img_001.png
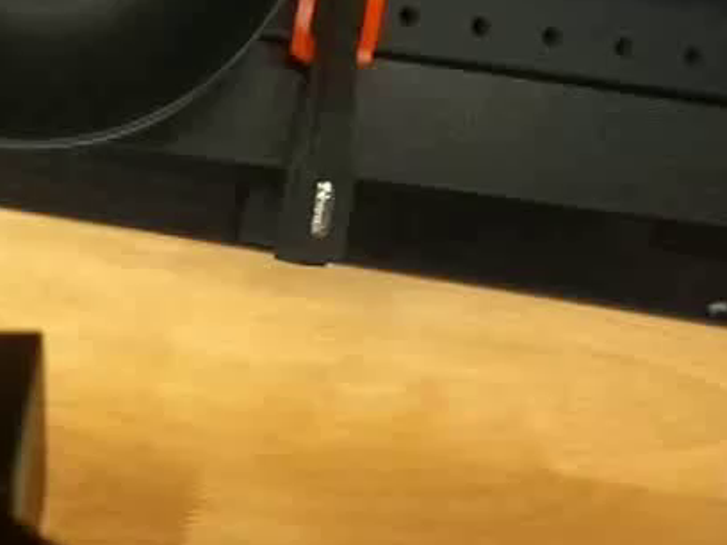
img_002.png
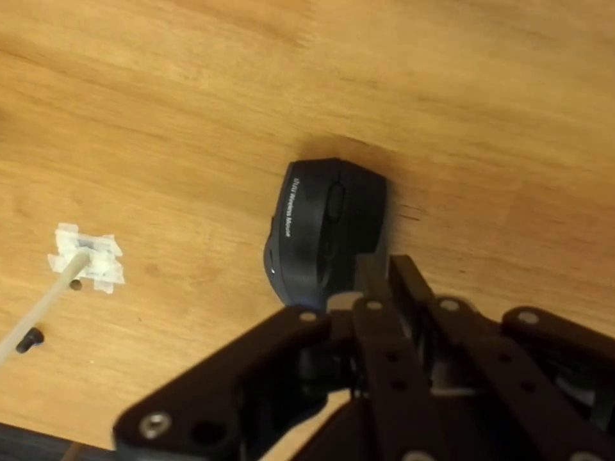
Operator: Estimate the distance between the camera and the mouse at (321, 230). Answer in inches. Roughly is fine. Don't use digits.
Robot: ten inches
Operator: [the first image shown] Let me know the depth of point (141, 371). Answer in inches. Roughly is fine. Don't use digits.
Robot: twenty-one inches
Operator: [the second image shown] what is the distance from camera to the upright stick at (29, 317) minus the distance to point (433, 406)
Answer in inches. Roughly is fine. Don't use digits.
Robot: six inches
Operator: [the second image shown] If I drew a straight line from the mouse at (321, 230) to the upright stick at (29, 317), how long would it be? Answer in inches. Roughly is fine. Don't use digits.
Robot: six inches
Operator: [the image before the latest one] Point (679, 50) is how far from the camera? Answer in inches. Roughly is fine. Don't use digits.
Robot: twenty-one inches
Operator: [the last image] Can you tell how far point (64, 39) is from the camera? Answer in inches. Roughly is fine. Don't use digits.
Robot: nine inches
